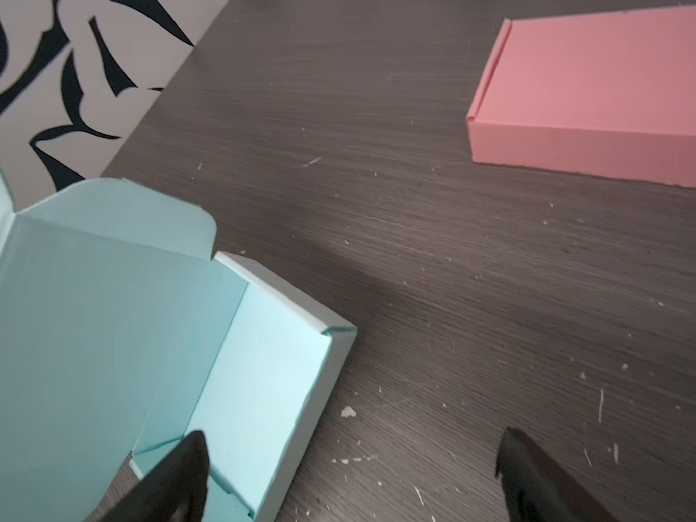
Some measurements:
Query: If I'm looking through this camera, how far away is the closed pink box at 619,89? Tell me briefly.
Result: The range from the camera to the closed pink box at 619,89 is 20.8 cm.
Query: depth check: pixel 150,318 vs pixel 451,239, which is farther
Tell me briefly.
Result: Of the two, pixel 150,318 and pixel 451,239, the farther is pixel 451,239.
Query: Compared with pixel 501,519, is pixel 336,467 closer to the camera?
Result: No.
Query: Need depth of pixel 318,91 from the camera. Tell me briefly.
Result: The estimated depth of pixel 318,91 from the camera is 43.1 cm.
Query: How much further from the lens than pixel 24,465 is pixel 574,1? Tell me briefly.
Result: Pixel 574,1 is more remote from the camera than pixel 24,465 by 12.1 cm.
